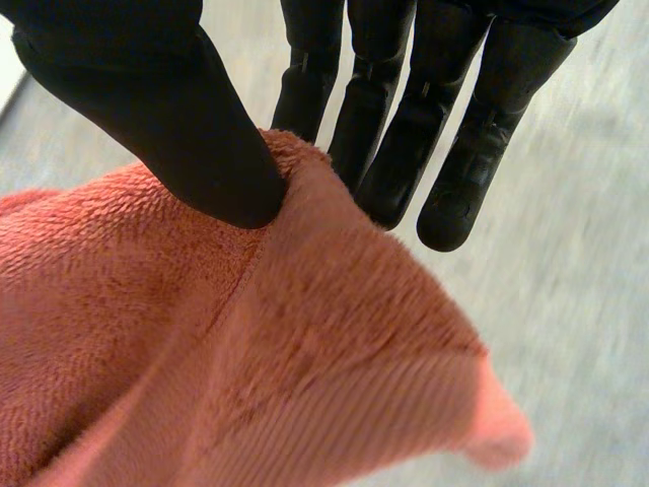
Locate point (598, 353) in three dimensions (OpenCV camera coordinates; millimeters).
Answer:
(293, 120, 417)

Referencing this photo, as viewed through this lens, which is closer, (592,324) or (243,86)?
(592,324)

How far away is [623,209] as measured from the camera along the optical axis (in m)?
0.431

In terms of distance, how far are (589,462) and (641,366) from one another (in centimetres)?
11.1

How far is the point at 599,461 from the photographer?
1.323ft

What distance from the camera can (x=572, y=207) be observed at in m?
0.445

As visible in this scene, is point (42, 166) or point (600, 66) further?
point (42, 166)

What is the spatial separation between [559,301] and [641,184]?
155 mm

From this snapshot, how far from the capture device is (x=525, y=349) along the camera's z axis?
436 millimetres

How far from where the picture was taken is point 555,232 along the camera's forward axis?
446mm

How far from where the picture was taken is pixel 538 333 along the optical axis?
43.5cm

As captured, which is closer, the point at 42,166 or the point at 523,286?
the point at 523,286

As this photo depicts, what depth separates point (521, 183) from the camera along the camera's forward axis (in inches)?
18.25

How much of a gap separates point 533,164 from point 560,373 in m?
0.234

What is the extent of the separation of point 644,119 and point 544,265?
195 millimetres

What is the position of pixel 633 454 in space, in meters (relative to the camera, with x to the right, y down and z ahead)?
(0.312, 0.214, 0.397)

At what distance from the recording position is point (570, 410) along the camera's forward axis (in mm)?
417

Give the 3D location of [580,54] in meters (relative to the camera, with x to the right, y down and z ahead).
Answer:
(0.307, -0.220, 0.467)

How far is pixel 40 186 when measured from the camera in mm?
676

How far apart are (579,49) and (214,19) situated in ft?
1.681

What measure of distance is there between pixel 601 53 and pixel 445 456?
49.6 cm
